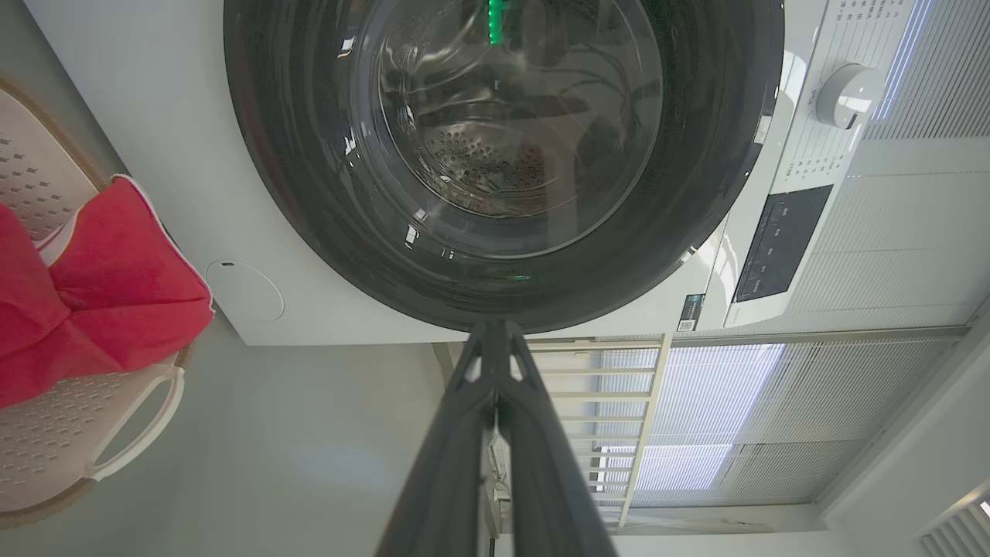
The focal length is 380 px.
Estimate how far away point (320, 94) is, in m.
0.328
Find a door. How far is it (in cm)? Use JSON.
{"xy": [503, 264], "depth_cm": 41.7}
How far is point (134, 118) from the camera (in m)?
0.371
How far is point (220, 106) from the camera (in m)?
0.359
